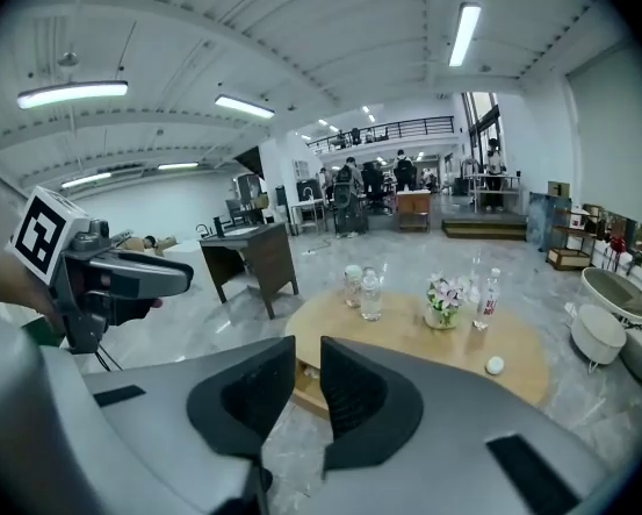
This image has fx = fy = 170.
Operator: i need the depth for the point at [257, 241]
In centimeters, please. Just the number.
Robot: 127.5
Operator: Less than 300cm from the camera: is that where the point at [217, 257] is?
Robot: yep
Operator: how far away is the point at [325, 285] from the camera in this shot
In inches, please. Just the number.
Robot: 74.7
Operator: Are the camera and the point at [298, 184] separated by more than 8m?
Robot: nope
